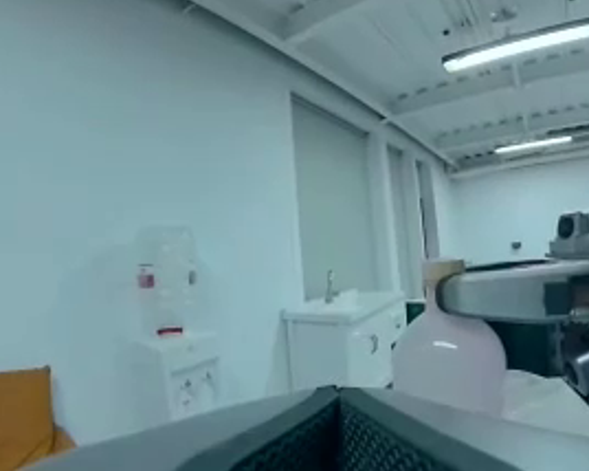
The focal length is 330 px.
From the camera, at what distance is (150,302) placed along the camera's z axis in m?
1.431

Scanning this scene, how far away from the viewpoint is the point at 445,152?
16.466ft

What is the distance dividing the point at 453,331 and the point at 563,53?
4081mm

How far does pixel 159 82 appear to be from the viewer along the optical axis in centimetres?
179.5

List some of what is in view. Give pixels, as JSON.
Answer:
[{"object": "container", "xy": [447, 362]}]

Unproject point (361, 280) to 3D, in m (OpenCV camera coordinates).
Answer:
(0.734, 0.501, 3.575)

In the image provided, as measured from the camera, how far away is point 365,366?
2.197m

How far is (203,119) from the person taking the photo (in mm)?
2021

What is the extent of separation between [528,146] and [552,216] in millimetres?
1257

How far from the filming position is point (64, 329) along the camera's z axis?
1.323m

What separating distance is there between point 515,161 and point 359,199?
3.154 meters

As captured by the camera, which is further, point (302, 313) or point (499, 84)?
point (499, 84)

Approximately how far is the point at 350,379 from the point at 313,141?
219.4cm

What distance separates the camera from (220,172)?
2092 mm

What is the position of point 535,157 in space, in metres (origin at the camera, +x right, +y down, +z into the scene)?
(3.953, -1.323, 4.561)

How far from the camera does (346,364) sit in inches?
80.60

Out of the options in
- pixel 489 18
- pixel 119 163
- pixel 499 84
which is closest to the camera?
pixel 119 163

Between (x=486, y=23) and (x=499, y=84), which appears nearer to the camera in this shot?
(x=486, y=23)
